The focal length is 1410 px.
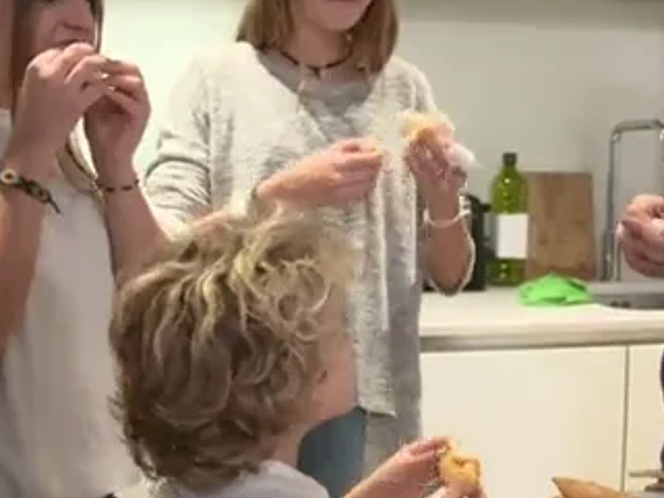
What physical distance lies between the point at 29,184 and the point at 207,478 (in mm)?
338

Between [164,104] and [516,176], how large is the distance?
779 mm

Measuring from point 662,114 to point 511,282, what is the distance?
1.92 feet

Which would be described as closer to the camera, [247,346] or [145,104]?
[247,346]

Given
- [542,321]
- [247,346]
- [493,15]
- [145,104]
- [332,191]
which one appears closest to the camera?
[247,346]

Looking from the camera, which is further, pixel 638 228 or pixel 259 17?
pixel 259 17

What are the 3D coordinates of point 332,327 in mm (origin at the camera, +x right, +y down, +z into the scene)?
(0, 70, 1270)

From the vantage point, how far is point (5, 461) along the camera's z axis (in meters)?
1.33

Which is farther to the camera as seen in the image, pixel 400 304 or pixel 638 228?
pixel 400 304

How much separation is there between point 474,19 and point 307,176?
4.73 feet

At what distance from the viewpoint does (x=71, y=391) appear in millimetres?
1367

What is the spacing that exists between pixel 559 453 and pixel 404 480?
1305mm

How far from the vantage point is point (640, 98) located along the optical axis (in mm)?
3244

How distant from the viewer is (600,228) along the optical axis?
10.5ft

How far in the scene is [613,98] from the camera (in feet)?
10.6

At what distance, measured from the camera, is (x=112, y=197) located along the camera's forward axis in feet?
4.88

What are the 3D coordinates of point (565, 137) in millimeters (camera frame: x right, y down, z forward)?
(532, -254, 3197)

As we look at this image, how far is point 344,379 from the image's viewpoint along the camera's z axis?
1443 millimetres

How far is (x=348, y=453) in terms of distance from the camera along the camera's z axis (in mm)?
1892

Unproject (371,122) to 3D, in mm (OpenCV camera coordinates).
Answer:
(57, -184, 2045)

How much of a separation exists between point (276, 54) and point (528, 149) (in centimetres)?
123

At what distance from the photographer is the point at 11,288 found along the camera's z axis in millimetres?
1316

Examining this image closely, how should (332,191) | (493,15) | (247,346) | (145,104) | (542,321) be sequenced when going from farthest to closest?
(493,15), (542,321), (332,191), (145,104), (247,346)
